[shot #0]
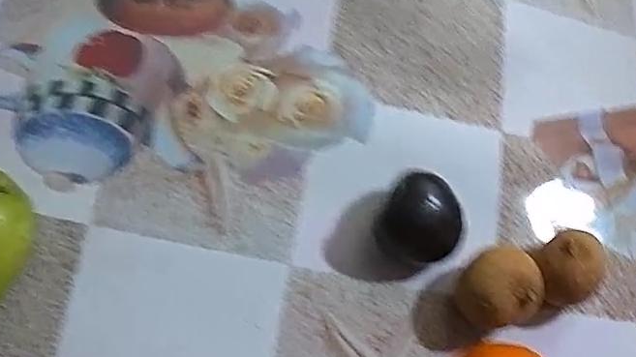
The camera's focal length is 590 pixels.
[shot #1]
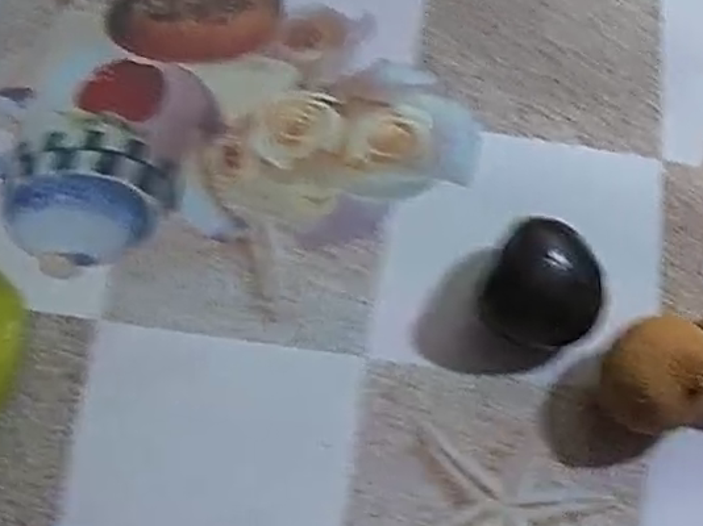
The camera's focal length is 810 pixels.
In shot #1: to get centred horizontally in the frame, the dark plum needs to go left.
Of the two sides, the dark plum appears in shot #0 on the right.
